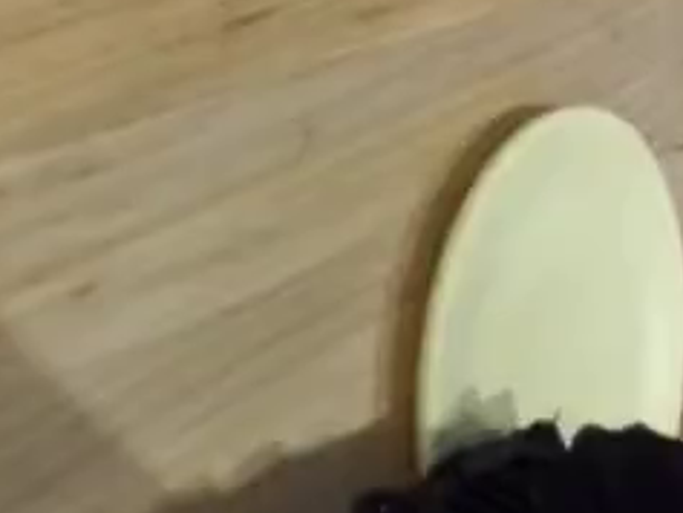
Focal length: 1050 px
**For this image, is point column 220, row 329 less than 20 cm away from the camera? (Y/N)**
Y

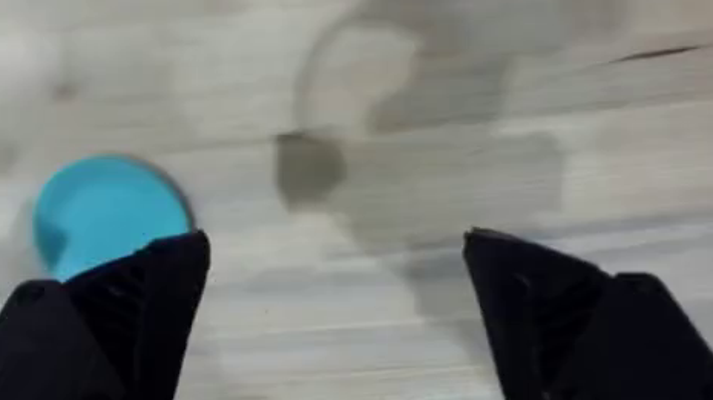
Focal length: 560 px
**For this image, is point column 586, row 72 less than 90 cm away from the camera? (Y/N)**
Y

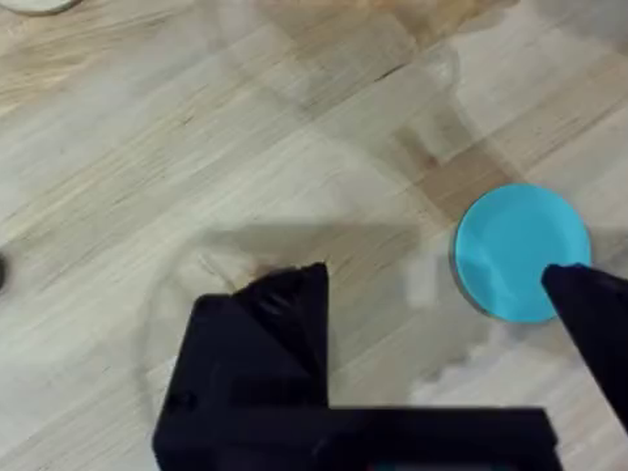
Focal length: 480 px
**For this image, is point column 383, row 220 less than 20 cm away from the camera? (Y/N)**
N

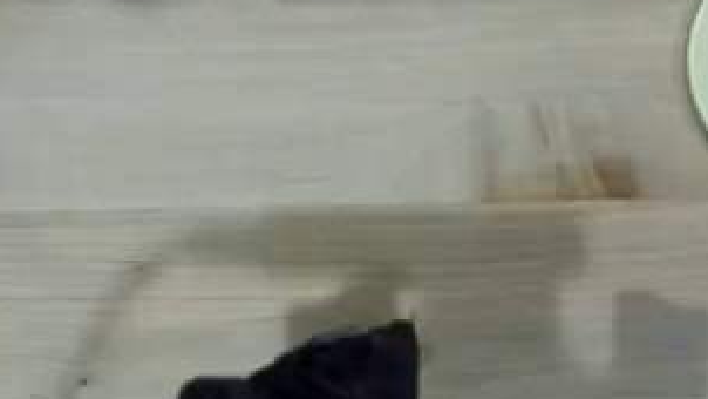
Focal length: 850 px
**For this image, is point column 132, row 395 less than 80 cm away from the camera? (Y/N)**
Y

